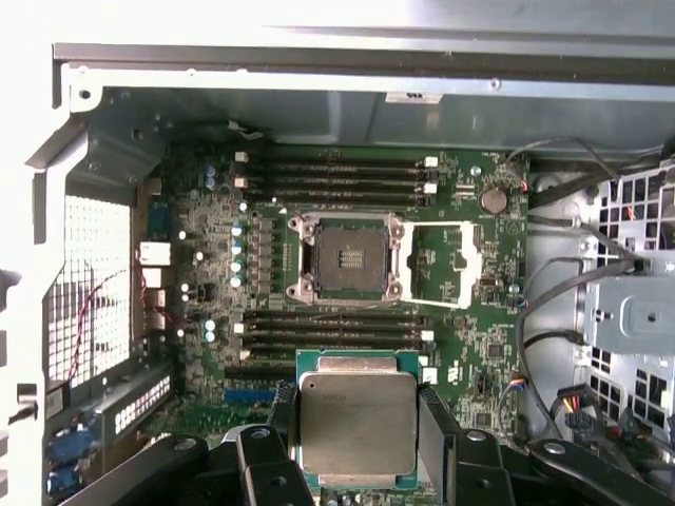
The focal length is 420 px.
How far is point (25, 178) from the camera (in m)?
0.21
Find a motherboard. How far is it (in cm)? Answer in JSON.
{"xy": [476, 352], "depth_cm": 34.5}
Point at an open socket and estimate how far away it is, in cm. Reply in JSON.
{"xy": [346, 258], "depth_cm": 34.1}
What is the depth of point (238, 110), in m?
0.27
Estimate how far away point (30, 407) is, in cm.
19.6
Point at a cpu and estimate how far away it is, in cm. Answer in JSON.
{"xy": [357, 421], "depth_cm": 15.1}
